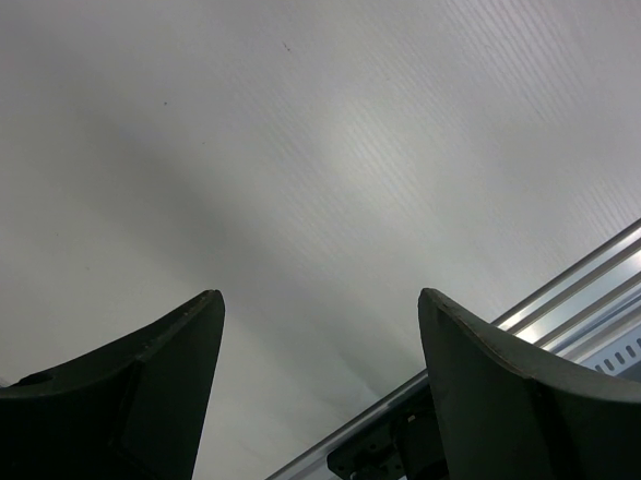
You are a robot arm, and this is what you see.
Which of the metal rail at (584, 300) and the spot at (117, 215) is at the greater distance from the camera? The metal rail at (584, 300)
Tell me the distance from the viewpoint to the spot at (194, 131). 0.283m
What's the range from the camera to the spot at (27, 134)? 0.275m
How far is the spot at (359, 217) from where the picture was taken? 0.317m
What distance separates the spot at (76, 241) from the camera? 0.307m
Work out how far the spot at (320, 267) is from the camera's viewpoint. 0.331m
